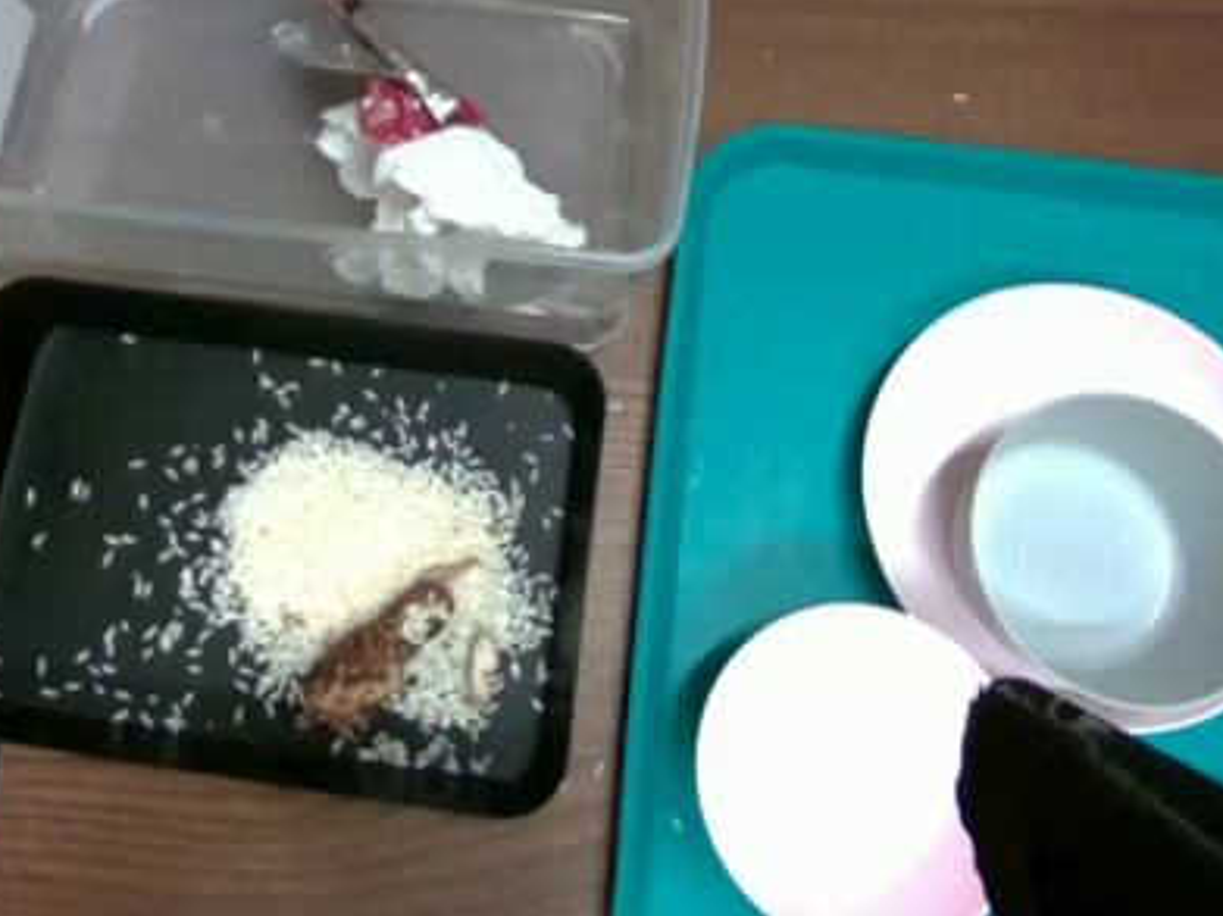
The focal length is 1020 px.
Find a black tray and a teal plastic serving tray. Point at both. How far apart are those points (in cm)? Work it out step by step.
Black tray: pixel (1, 595), depth: about 43.2 cm
Teal plastic serving tray: pixel (858, 229), depth: about 47.4 cm
Offset in the image plane: about 41.4 cm
Depth offset = 47.4 - 43.2 = 4.2 cm
Distance = sqrt(offset in the image plane^2 + depth offset^2) = sqrt(41.4^2 + 4.2^2) = 41.6 cm
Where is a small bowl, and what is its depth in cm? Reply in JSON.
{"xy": [1127, 542], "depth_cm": 42.4}
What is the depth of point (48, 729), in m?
0.416
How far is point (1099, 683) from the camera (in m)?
0.392
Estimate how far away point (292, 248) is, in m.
0.386
